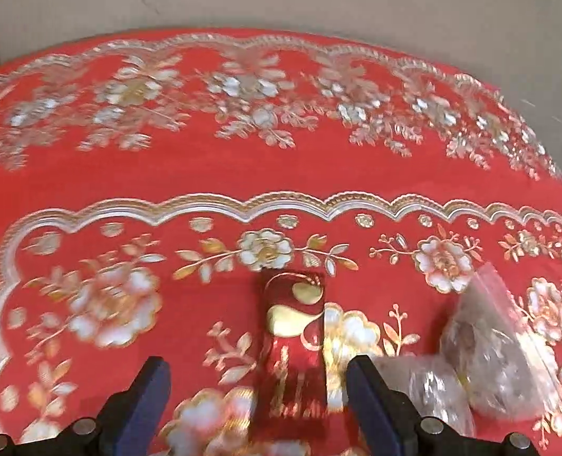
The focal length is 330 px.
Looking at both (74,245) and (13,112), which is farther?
(13,112)

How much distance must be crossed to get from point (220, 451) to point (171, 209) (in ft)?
0.440

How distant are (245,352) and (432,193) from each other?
0.186 meters

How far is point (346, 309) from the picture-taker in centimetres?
16.6

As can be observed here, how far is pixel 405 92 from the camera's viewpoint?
336 millimetres

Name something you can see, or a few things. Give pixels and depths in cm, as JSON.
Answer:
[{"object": "larger zip bag", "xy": [493, 347], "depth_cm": 12.3}, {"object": "red flowered tablecloth", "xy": [116, 168], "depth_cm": 19.8}]

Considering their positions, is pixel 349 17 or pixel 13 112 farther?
pixel 349 17

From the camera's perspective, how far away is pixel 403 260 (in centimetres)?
19.2

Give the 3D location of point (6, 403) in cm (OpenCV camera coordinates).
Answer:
(-13.8, 8.2, 10.0)

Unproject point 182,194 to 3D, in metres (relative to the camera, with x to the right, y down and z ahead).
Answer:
(-0.060, -0.022, 0.193)

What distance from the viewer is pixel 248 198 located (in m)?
0.198

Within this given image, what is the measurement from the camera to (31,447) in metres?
0.051

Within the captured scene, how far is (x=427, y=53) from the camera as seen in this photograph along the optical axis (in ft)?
1.442

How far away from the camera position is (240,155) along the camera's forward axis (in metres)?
0.221

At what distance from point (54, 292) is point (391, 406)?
167mm

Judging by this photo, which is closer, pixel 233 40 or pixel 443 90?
pixel 233 40

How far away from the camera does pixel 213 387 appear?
0.131 metres

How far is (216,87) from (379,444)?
286 millimetres
